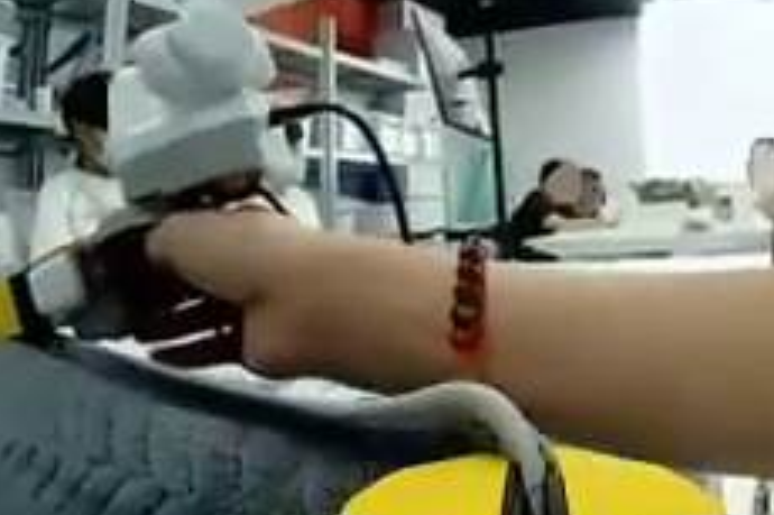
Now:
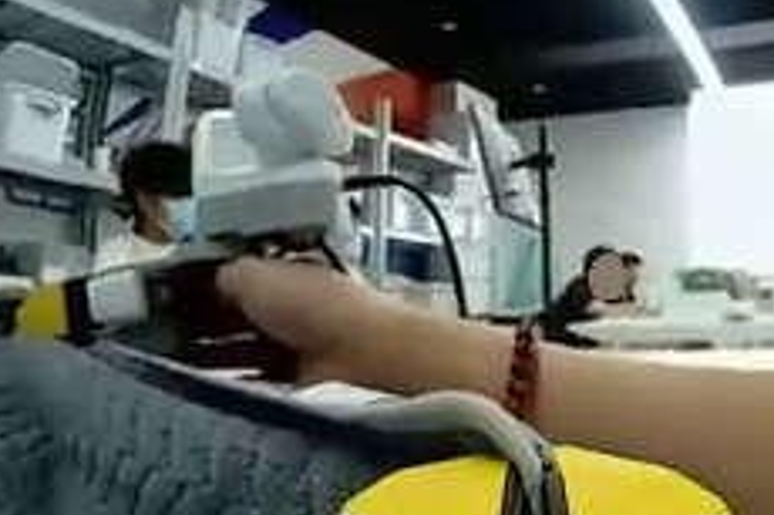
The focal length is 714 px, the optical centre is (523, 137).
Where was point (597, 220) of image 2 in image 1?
[550, 133]
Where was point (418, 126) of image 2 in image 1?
[365, 45]
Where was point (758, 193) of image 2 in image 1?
[714, 103]
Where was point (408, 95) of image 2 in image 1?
[353, 15]
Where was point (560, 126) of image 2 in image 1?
[509, 39]
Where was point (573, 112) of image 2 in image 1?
[522, 26]
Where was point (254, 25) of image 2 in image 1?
out of view
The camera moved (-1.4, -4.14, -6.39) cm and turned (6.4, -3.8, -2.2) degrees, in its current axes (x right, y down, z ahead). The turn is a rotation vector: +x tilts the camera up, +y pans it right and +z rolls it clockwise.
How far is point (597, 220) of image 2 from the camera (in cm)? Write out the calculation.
In image 1: (550, 133)
Lens distortion: small
Corrected for the turn = (550, 133) rotated by (-6.4, 3.8, 2.2) degrees = (597, 215)
Parallax in y = 215 − 220 = -5 px, too small to triangulate
Depth by eye ≈ 575.3 cm
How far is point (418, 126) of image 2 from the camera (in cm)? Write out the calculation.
In image 1: (365, 45)
Lens distortion: small
Corrected for the turn = (365, 45) rotated by (-6.4, 3.8, 2.2) degrees = (417, 121)
Parallax in y = 121 − 126 = -5 px, too small to triangulate
Depth by eye ≈ 501.8 cm
